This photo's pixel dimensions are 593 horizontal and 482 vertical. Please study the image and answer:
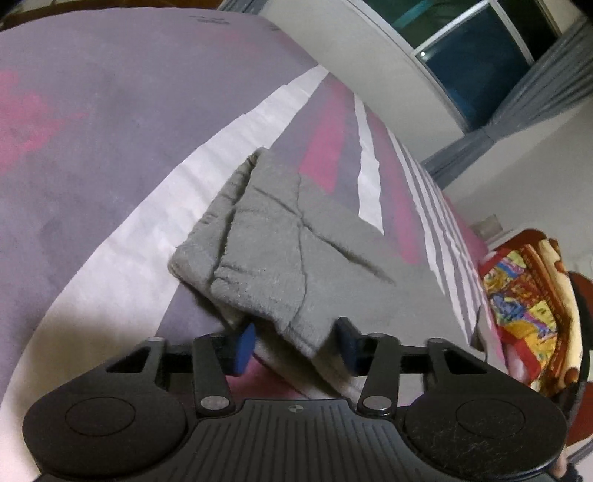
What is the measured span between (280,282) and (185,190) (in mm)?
88

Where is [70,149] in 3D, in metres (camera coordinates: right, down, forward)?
(-0.133, -0.065, 0.113)

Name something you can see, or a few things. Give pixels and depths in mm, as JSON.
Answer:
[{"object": "grey pants", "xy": [281, 237], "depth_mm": 168}, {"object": "bed", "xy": [92, 148], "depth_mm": 125}]

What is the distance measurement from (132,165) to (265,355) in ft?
0.455

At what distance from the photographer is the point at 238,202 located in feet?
0.555

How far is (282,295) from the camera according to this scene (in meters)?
0.140

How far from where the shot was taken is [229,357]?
0.093 meters

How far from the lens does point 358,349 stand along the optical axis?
0.107 metres

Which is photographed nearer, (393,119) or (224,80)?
(224,80)

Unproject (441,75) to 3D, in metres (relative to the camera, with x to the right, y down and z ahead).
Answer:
(0.979, -1.222, 1.343)

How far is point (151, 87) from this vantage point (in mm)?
182

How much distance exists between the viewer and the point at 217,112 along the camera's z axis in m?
0.229

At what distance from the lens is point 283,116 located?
326 mm

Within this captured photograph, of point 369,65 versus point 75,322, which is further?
point 369,65

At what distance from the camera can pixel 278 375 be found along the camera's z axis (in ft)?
0.444

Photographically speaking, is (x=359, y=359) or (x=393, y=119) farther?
(x=393, y=119)

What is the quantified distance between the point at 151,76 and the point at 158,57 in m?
0.051

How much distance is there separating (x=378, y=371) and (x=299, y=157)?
0.870 feet
